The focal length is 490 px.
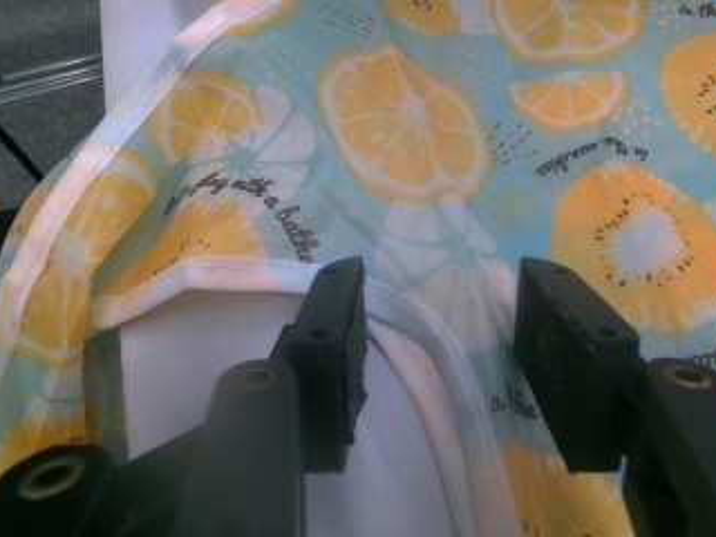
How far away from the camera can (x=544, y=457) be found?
0.09 m

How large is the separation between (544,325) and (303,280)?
5.1 centimetres

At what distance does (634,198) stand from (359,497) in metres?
0.10

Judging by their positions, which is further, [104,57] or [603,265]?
[104,57]

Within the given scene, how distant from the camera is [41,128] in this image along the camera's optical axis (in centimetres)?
112.3

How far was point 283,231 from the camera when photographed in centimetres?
12.2

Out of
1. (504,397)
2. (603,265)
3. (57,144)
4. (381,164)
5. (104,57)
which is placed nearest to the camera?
(504,397)

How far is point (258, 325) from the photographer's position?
114 millimetres

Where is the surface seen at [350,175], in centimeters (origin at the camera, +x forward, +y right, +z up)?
(13.7, -0.2, 2.6)

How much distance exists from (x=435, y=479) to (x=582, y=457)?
30 millimetres

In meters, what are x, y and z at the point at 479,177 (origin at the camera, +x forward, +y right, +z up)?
(0.138, 0.035, 0.026)

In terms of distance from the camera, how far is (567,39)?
16.0 cm

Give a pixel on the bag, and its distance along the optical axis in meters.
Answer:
(641,236), 0.118 meters

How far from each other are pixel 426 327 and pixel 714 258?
75mm

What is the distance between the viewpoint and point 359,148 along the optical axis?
14.1 cm

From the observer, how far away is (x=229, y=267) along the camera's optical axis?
0.363 ft

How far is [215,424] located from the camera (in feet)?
0.20

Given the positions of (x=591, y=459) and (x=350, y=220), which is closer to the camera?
(x=591, y=459)
